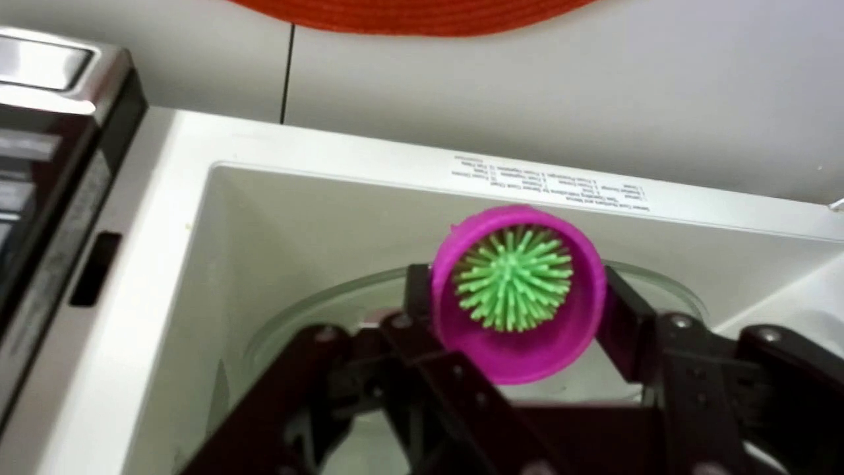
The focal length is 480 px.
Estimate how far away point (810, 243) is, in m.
0.316
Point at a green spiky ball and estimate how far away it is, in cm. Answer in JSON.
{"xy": [513, 280], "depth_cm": 15.8}
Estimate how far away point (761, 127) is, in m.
0.299
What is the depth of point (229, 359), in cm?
36.3
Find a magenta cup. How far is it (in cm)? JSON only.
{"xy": [521, 359], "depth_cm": 16.7}
